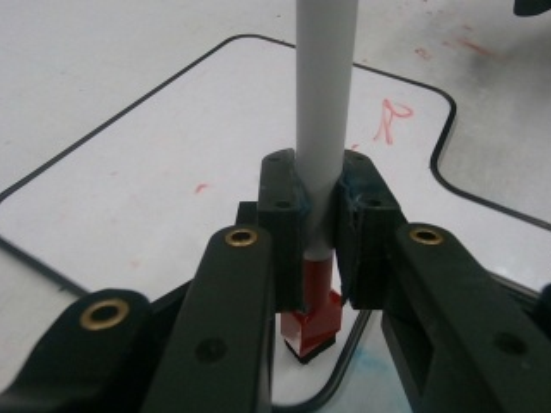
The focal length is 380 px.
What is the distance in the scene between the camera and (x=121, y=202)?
0.546 feet

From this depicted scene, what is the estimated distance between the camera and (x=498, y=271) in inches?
5.69

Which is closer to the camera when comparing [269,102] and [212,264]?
[212,264]

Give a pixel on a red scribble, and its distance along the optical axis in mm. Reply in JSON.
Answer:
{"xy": [388, 119], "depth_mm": 207}

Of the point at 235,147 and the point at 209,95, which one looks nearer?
the point at 235,147

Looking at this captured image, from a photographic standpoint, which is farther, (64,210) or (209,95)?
(209,95)

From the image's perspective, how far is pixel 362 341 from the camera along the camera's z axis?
13.0 centimetres

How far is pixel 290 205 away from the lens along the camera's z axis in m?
0.075

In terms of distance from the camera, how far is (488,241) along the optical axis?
6.05 inches

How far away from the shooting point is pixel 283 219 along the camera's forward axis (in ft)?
0.243

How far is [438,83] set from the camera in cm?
24.1

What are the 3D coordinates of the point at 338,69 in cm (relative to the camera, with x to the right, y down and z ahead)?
(1.2, -2.7, 7.3)

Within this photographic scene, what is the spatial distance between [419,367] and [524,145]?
19.0cm

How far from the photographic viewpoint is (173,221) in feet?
0.525

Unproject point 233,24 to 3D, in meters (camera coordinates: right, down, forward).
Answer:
(-0.032, -0.141, 0.290)

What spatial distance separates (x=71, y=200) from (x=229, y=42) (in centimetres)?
16.1

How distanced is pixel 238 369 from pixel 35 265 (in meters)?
0.133

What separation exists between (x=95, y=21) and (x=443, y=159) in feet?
0.885
